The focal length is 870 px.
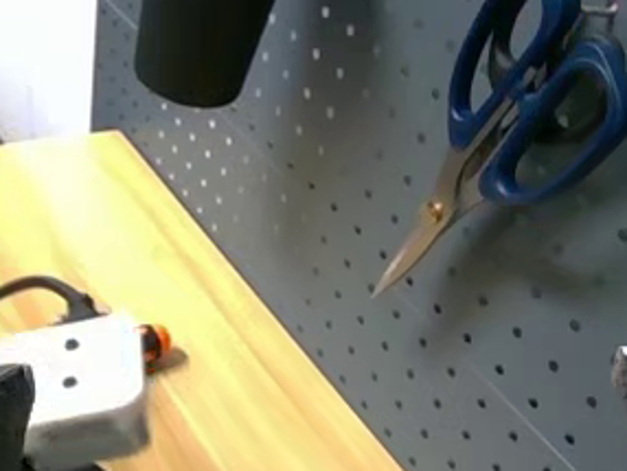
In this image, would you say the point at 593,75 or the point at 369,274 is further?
the point at 369,274

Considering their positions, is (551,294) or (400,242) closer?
(551,294)

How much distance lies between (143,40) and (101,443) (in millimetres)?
248

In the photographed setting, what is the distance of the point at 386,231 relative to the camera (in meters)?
0.484

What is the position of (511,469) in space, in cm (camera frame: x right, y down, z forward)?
(10.2, 12.0, 43.8)

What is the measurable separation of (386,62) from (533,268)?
13.3cm

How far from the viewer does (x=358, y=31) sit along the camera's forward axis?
470mm

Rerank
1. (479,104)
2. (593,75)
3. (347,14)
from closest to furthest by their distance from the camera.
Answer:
(593,75) → (479,104) → (347,14)

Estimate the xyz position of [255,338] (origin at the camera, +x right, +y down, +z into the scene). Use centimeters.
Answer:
(-3.9, 6.9, 57.9)

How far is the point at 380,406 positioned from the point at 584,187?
20.6 cm

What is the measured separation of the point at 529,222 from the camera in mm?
397

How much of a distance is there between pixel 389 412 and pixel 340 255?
0.325 ft

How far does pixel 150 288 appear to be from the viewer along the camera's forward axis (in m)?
0.601

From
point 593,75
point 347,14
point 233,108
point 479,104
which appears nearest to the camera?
point 593,75

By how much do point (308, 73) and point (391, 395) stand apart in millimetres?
195

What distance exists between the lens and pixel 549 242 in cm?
39.0

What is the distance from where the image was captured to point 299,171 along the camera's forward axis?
546mm

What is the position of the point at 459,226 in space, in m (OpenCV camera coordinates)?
(0.072, -0.004, 0.436)

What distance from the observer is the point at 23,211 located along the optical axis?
647 mm

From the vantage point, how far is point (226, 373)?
54.8cm

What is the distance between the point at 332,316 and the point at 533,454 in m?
0.164

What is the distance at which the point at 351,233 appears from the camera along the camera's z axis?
513 mm

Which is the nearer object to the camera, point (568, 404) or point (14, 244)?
point (568, 404)
